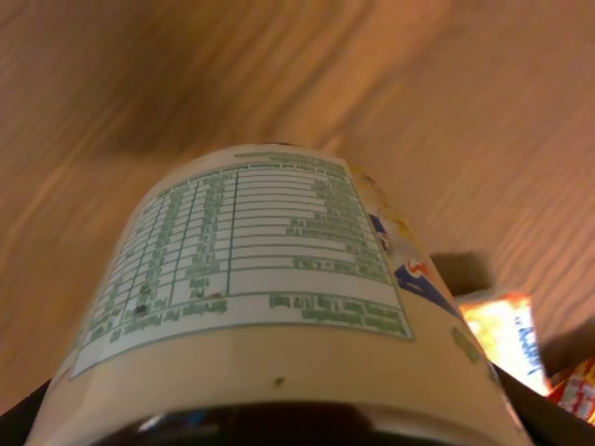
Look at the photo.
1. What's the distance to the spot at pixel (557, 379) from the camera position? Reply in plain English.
From the lens, the spot at pixel (557, 379) is about 0.243 metres away.
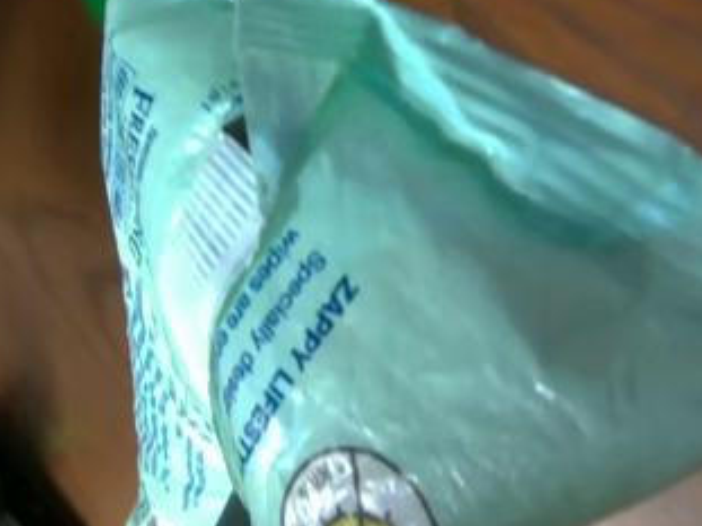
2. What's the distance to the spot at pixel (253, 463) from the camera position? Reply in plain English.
From the lens, the spot at pixel (253, 463) is about 0.066 metres away.
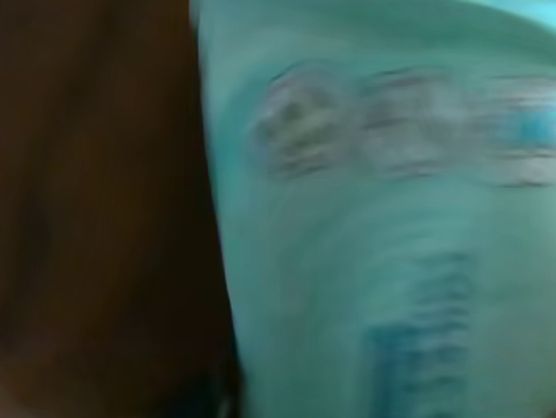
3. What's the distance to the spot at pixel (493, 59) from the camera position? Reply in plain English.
From the lens, the spot at pixel (493, 59) is about 0.079 metres away.
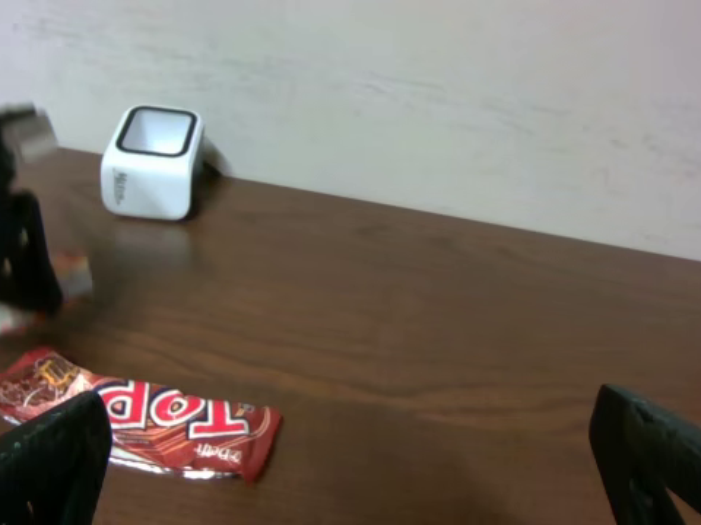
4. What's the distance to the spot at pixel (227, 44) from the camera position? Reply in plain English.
From the lens, the spot at pixel (227, 44) is about 0.528 metres away.
